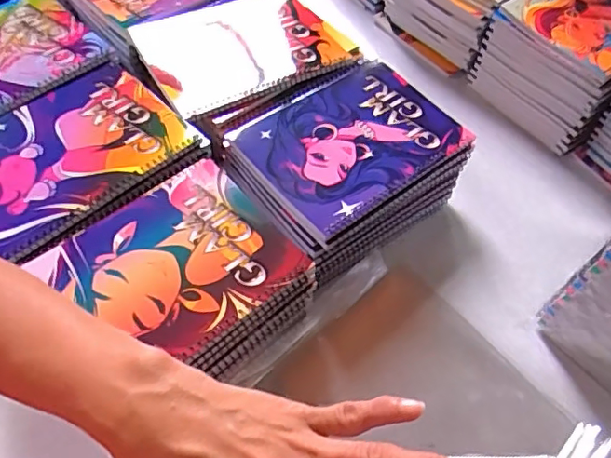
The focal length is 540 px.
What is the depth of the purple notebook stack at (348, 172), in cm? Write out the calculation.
Endpoints: (270, 214), (435, 104)
Actual size ≈ 20.5 cm
Apparent size = √((435 − 270)² + (214 − 104)²) = 198 px
Depth = focal length × actual size ÷ apparent size = 540 × 20.5 ÷ 198 = 55.9 cm
